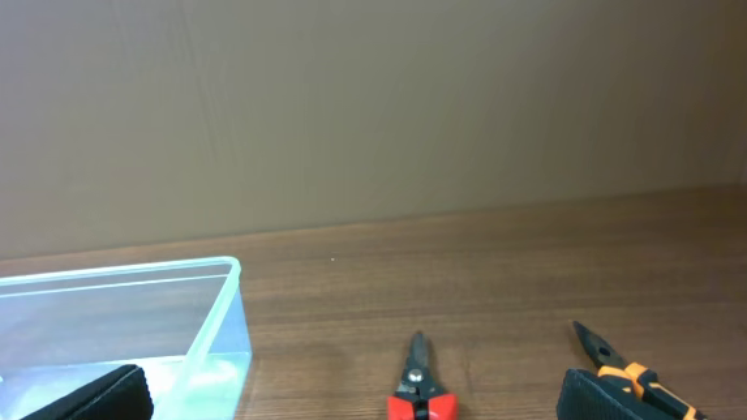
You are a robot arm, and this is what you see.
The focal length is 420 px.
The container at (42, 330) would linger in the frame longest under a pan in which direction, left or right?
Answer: left
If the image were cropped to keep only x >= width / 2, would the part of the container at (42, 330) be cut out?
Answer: yes
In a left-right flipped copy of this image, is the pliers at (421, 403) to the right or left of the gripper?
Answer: left
